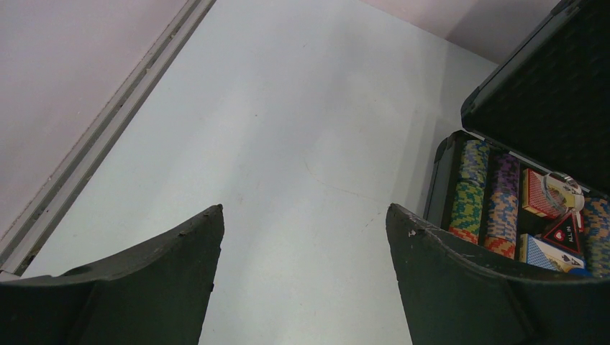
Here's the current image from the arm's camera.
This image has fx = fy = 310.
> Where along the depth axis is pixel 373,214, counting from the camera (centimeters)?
approximately 43.0cm
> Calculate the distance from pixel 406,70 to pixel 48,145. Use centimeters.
approximately 54.0cm
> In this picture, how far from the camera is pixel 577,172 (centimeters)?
approximately 47.1cm
